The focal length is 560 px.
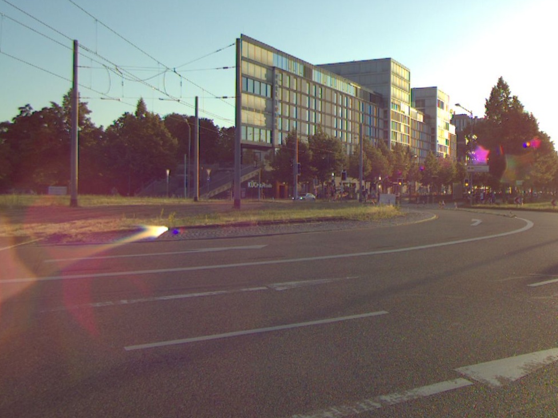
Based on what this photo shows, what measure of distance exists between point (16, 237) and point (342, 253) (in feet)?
24.2

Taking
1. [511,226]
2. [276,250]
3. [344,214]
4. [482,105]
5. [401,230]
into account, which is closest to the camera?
[276,250]

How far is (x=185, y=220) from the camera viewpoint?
16.5 m

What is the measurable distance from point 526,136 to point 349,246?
2463 inches

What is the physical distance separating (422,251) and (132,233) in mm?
6915

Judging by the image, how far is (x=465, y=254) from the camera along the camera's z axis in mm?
10782

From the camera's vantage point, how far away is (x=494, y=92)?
216ft

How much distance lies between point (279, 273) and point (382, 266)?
1834 millimetres

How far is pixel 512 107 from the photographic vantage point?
6347 centimetres

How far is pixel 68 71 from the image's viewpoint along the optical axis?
31402 millimetres

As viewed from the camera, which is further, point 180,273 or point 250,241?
point 250,241

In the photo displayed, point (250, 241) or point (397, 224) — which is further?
point (397, 224)

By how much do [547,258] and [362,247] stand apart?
146 inches

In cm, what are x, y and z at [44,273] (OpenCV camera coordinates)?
(-341, 90, 883)

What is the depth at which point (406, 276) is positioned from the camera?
8335 millimetres

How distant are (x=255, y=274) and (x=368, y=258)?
2.63m

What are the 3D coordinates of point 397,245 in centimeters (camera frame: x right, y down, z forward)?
(262, 78, 1221)

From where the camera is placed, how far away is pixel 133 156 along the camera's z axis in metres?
72.5

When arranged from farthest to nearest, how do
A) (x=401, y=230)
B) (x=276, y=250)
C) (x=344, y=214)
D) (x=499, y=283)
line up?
(x=344, y=214), (x=401, y=230), (x=276, y=250), (x=499, y=283)

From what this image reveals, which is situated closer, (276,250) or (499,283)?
(499,283)

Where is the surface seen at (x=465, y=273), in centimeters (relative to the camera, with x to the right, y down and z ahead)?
(295, 98, 867)

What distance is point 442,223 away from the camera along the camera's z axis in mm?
18466

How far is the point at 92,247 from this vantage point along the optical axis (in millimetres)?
11641
